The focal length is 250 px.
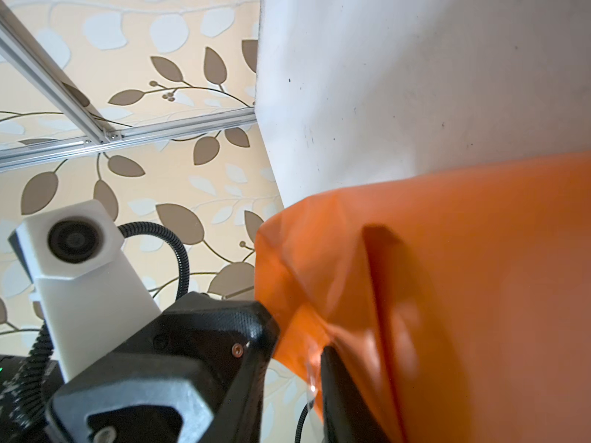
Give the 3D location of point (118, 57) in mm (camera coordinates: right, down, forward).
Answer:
(-350, -303, 480)

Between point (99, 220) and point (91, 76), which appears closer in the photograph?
point (99, 220)

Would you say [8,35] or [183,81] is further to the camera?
[183,81]

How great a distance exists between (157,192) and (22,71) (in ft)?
1.072

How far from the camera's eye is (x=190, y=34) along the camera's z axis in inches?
19.07

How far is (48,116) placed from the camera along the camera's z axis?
0.559m

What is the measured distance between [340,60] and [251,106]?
21.99 inches

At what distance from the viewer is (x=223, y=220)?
2.320 feet

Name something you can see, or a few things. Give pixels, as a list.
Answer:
- paper (507, 288)

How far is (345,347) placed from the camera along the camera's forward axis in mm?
86

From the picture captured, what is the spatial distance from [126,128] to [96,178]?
0.493 ft

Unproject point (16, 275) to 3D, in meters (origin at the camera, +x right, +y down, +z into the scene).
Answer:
(-0.663, 0.119, 0.588)

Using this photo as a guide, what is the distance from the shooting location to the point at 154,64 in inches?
20.43

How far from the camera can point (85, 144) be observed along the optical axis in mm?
644

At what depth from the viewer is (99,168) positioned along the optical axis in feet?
2.194

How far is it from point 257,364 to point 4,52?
2.053ft

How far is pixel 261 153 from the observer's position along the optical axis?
771 mm

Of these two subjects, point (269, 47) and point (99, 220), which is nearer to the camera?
point (99, 220)
